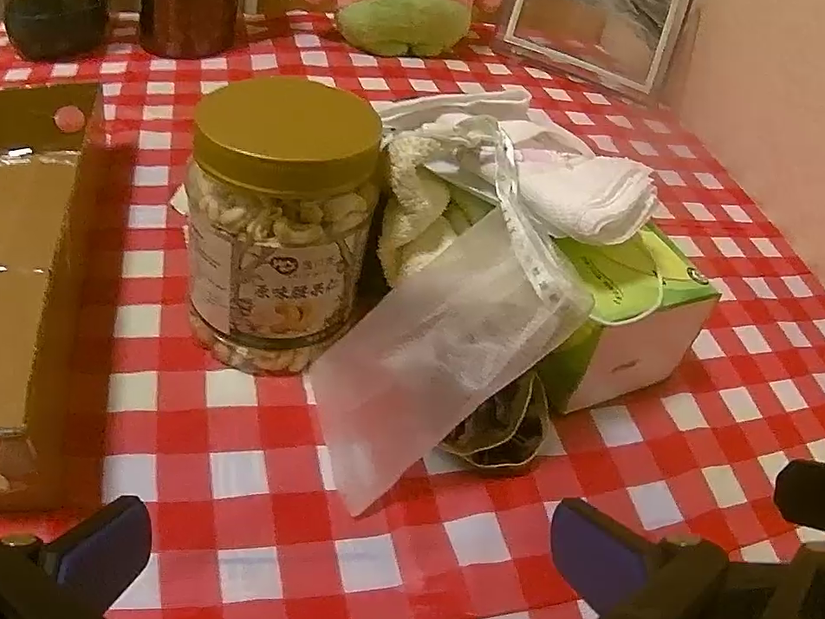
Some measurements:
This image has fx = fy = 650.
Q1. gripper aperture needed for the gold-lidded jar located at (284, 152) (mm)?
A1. about 91 millimeters

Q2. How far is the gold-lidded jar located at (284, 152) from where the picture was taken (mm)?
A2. about 280 millimeters

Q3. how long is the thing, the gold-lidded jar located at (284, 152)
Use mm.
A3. about 163 millimeters

